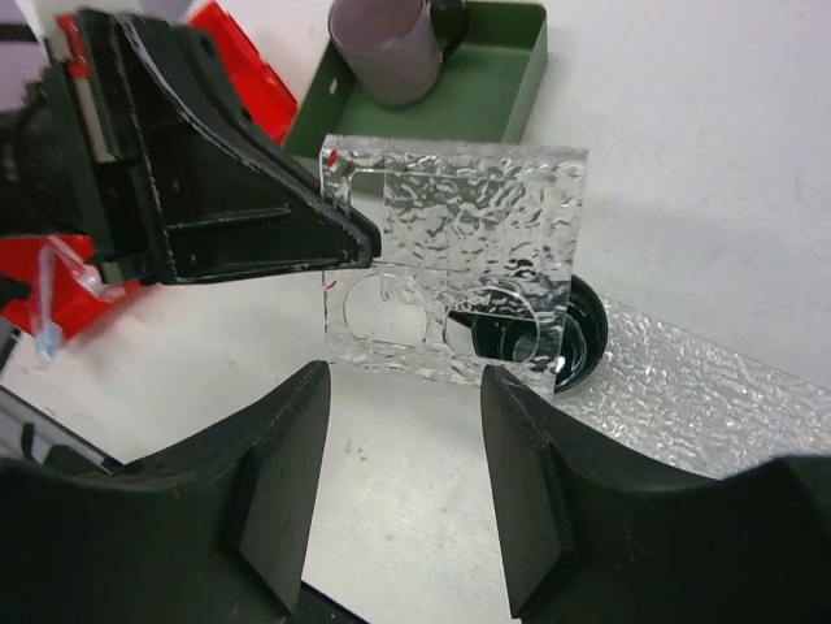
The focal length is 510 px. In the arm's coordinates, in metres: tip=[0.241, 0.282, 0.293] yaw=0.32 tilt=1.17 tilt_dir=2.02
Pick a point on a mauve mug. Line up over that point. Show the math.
Mauve mug: pixel (384, 38)
Going straight down, the gripper lands at: (514, 427)
Offset right in the picture ≈ -0.082 m
Offset up in the picture ≈ 0.323 m
Picture right, in the arm's axes = (cos(yaw), sin(yaw)) = (cos(0.32), sin(0.32)) = (0.949, 0.315)
Picture up, in the arm's axes = (-sin(yaw), cos(yaw)) = (-0.315, 0.949)
Move = offset right * picture right + offset up * picture up = -0.082 * (0.949, 0.315) + 0.323 * (-0.315, 0.949) = (-0.180, 0.281) m
Target = tip + move = (0.241, 0.282) + (-0.180, 0.281) = (0.061, 0.563) m
Length of the move = sqrt((-0.180)^2 + 0.281^2) = 0.334 m
Lined up already (within 0.02 m)? 0.334 >= 0.02, so no
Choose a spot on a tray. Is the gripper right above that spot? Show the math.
Tray: pixel (481, 100)
Going straight down, the gripper lands at: (514, 427)
Offset right in the picture ≈ -0.013 m
Offset up in the picture ≈ 0.307 m
Picture right, in the arm's axes = (cos(yaw), sin(yaw)) = (cos(0.32), sin(0.32)) = (0.949, 0.315)
Picture up, in the arm's axes = (-sin(yaw), cos(yaw)) = (-0.315, 0.949)
Move = offset right * picture right + offset up * picture up = -0.013 * (0.949, 0.315) + 0.307 * (-0.315, 0.949) = (-0.109, 0.287) m
Target = tip + move = (0.241, 0.282) + (-0.109, 0.287) = (0.132, 0.569) m
Length of the move = sqrt((-0.109)^2 + 0.287^2) = 0.307 m
Lined up (within 0.02 m)? 0.307 >= 0.02, so no
